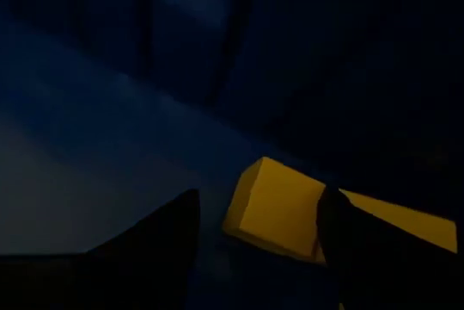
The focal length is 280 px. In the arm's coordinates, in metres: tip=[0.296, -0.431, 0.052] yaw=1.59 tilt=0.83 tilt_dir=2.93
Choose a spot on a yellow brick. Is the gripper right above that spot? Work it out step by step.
Yellow brick: pixel (276, 207)
Going straight down, the gripper lands at: (257, 203)
Gap right in the picture ≈ 0.004 m
Gap up in the picture ≈ -0.003 m
Picture right, in the arm's axes = (cos(yaw), sin(yaw)) = (cos(1.59), sin(1.59)) = (-0.019, 1.000)
Picture up, in the arm's axes = (-sin(yaw), cos(yaw)) = (-1.000, -0.019)
Move = gap right × picture right + gap up × picture up = 0.004 × (-0.019, 1.000) + (-0.003) × (-1.000, -0.019) = (0.003, 0.004) m
Target = tip + move = (0.296, -0.431) + (0.003, 0.004) = (0.299, -0.427) m
Length of the move = √(0.003² + 0.004²) = 0.005 m
Lined up (within 0.02 m)? 0.005 < 0.02, so yes
